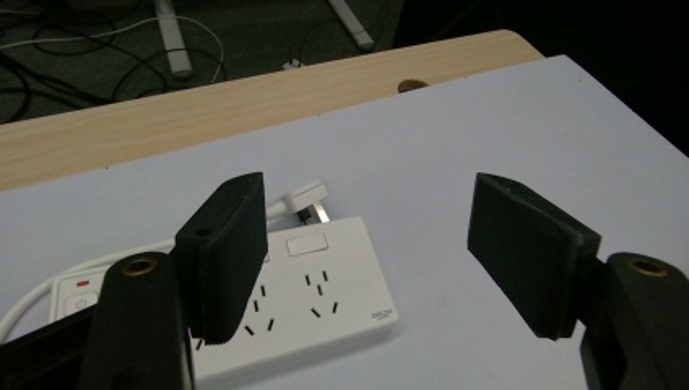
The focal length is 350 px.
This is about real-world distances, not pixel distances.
Could you work out the distance between the point at (491, 70) and the point at (587, 200)? -> 20.1 cm
I wonder if the point at (587, 200) is further away from the camera than the point at (316, 275). Write 1 for yes and 0 for no. -> 1
What depth would a depth sensor at the camera report for the point at (491, 70)? -> 45.4 cm
How far is the point at (327, 267) from me, looking through this camera? -> 25.5 cm
From this vantage point, how far off is the point at (454, 212)? -> 32.7 cm
How far from the camera would you say the point at (338, 179) is? -> 32.8 cm
Give me the depth of the point at (428, 150). -> 36.4 cm
